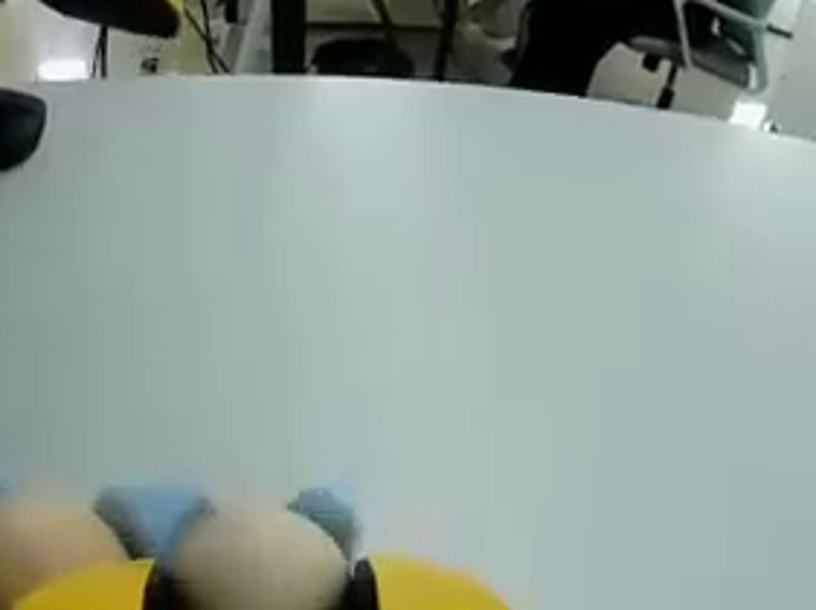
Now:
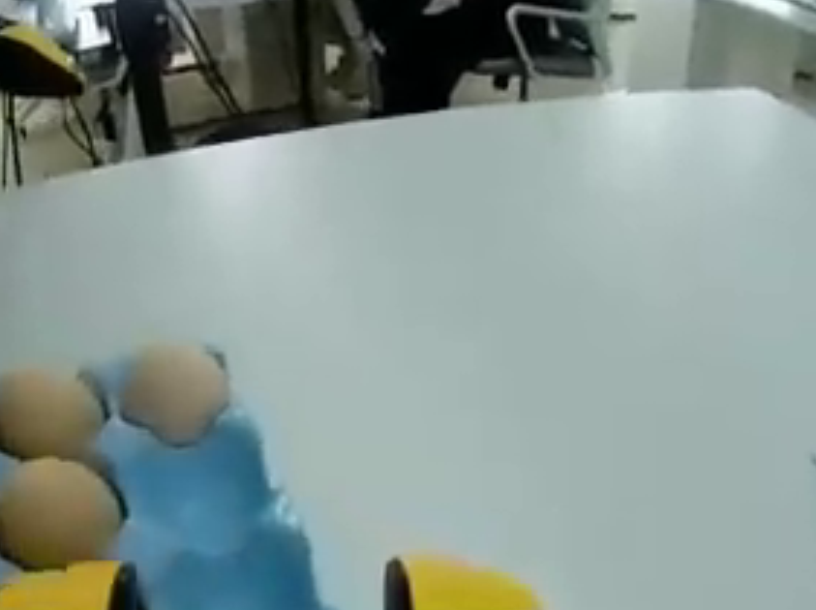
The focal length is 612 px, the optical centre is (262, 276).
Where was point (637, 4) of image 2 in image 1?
[796, 23]
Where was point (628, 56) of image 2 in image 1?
[780, 73]
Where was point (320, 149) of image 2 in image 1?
[501, 119]
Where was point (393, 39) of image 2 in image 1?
out of view
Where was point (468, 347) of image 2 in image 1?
[671, 515]
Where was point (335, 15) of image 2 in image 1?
out of view
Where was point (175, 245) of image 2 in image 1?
[296, 222]
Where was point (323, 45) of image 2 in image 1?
out of view
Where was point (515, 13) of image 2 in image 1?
out of view
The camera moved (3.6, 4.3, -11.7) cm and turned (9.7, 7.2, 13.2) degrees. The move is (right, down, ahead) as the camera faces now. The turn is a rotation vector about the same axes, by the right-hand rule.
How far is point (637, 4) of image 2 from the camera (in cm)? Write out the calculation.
Same point in image 1: (796, 23)
Lens distortion: too large to triangulate
Estimated depth ~ 246.1 cm
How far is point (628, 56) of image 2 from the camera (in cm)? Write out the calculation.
Same point in image 1: (780, 73)
Lens distortion: too large to triangulate
Estimated depth ~ 263.8 cm
